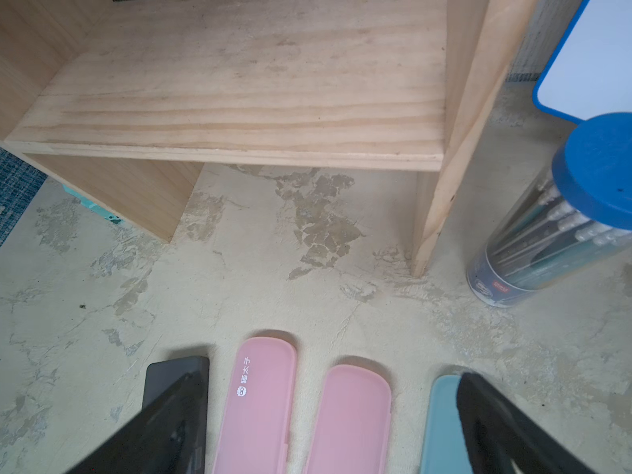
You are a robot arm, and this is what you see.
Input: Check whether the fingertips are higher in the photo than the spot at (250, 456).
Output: Yes.
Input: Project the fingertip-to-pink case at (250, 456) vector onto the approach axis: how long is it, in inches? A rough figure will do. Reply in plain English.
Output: That'd be 4 inches.
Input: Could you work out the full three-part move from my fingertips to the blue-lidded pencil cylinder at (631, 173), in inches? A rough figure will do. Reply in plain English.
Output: Approximately 6 inches to the right, 2 inches up and 3 inches forward.
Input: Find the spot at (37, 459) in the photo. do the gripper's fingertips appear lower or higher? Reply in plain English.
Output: In the photo, the gripper's fingertips appear higher than the spot at (37, 459).
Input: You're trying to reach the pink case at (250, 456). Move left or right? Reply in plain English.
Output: Left, that's it.
